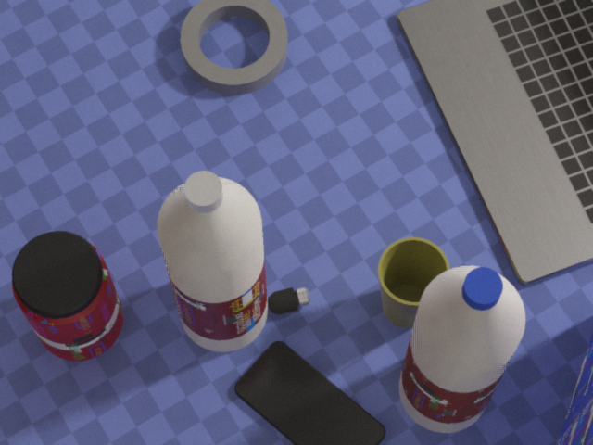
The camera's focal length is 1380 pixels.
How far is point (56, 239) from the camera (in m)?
1.247
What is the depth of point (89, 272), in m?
1.236
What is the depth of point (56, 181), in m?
1.427
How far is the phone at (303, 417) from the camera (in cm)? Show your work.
Actual size ~ 6.7 cm
Edge pixels: (287, 437), (332, 384)
Size in pixels = sqrt((332 - 287)**2 + (437 - 384)**2) = 70 px
Distance from the camera = focal length * actual size / size in pixels = 1380 * 6.7 / 70 = 132.1 cm
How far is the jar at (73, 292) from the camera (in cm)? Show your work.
Actual size ~ 8.3 cm
Edge pixels: (26, 316), (110, 275)
Size in pixels = sqrt((110 - 26)**2 + (316 - 275)**2) = 93 px
Distance from the camera = focal length * actual size / size in pixels = 1380 * 8.3 / 93 = 123.2 cm
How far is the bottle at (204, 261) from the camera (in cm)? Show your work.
Actual size ~ 8.5 cm
Edge pixels: (166, 264), (263, 257)
Size in pixels = sqrt((263 - 166)**2 + (264 - 257)**2) = 97 px
Distance from the camera = focal length * actual size / size in pixels = 1380 * 8.5 / 97 = 120.9 cm
